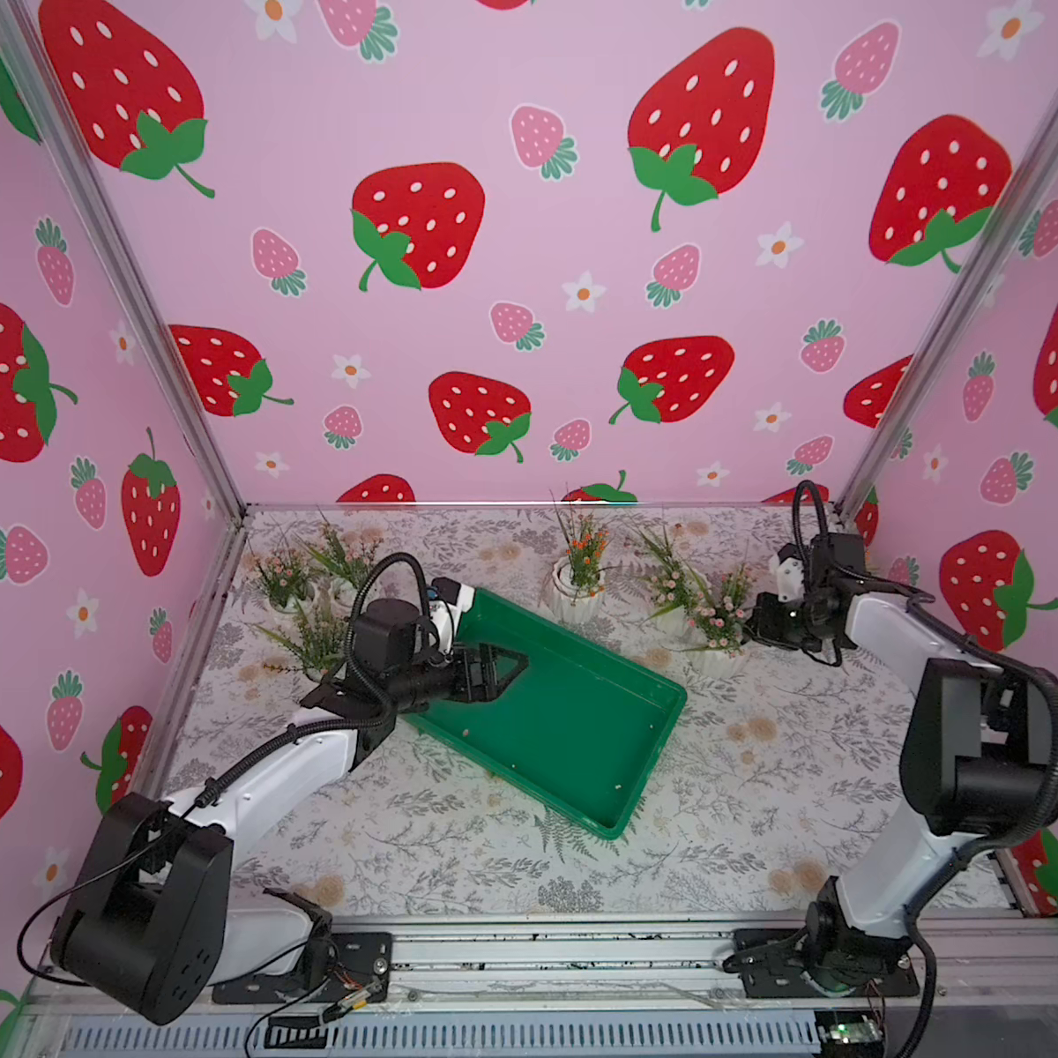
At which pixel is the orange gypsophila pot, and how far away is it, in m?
(577, 580), 1.043 m
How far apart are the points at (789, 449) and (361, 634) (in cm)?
88.6
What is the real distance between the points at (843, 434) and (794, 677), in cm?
45.9
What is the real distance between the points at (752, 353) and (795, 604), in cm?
43.5
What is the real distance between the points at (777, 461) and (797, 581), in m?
0.391
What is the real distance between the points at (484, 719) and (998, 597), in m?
0.736
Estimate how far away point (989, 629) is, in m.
0.910
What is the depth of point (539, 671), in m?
1.012
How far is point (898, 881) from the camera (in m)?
0.580
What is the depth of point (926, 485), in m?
1.040
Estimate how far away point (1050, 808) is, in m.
0.424
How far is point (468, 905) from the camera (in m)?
0.803
